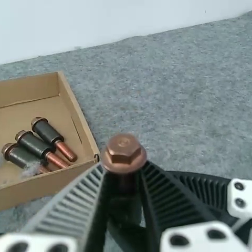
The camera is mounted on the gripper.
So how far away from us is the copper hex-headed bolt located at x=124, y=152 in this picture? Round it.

11 centimetres

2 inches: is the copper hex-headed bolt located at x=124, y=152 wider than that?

No

